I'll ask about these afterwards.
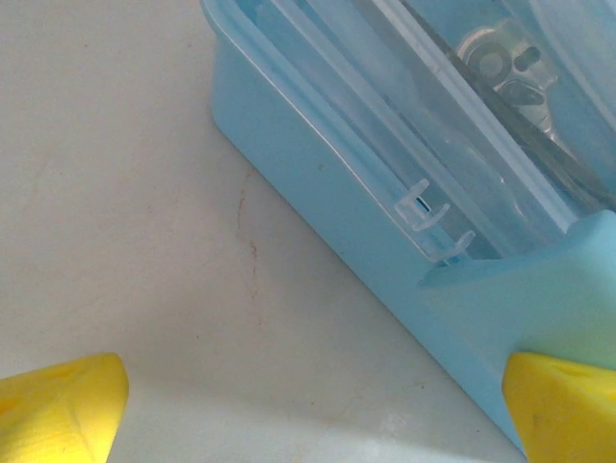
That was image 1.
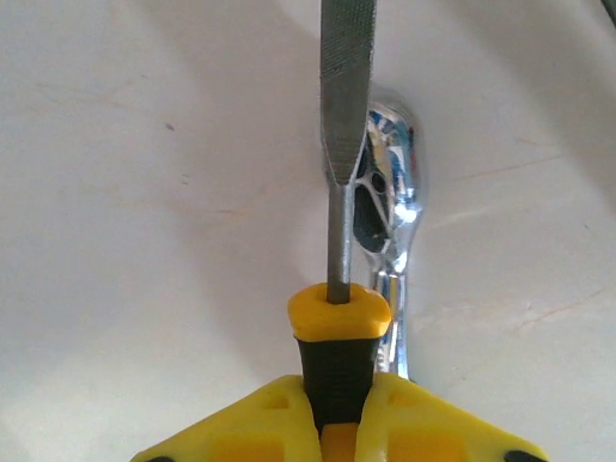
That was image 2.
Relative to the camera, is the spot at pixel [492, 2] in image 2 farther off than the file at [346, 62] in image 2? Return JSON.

{"answer": true}

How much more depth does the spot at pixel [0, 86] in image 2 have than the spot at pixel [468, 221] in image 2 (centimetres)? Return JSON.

{"answer_cm": 2.2}

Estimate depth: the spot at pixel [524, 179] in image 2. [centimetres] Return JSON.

{"answer_cm": 12.1}

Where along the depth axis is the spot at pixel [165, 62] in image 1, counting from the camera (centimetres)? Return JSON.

{"answer_cm": 16.6}

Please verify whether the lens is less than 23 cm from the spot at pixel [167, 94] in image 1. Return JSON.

{"answer": true}

